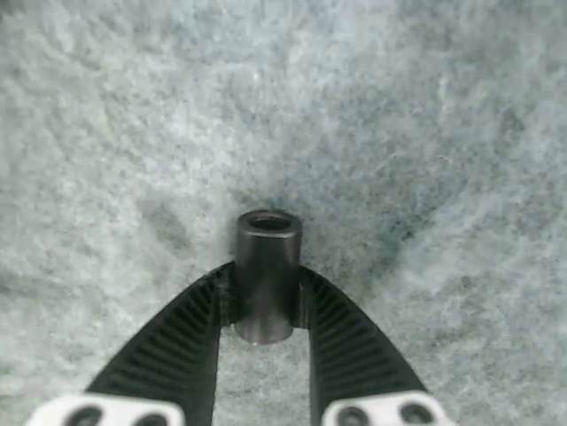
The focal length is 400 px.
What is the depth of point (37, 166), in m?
0.111
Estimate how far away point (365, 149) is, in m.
0.109
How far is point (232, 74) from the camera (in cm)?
10.3
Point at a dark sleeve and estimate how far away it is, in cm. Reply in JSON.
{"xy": [267, 267], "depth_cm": 10.4}
